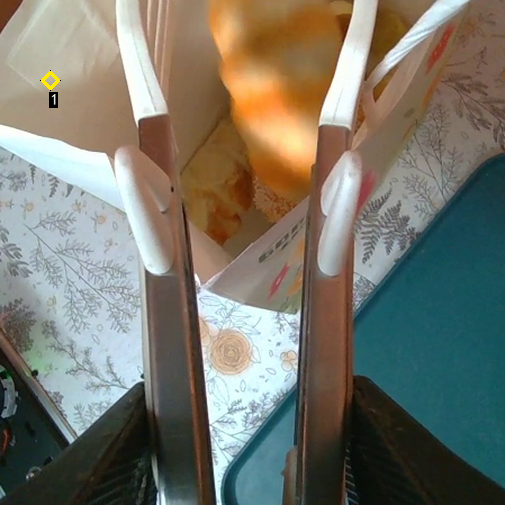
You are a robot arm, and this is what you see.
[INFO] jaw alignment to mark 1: Left by 8 centimetres / up by 5 centimetres
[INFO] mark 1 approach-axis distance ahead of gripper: 11 centimetres
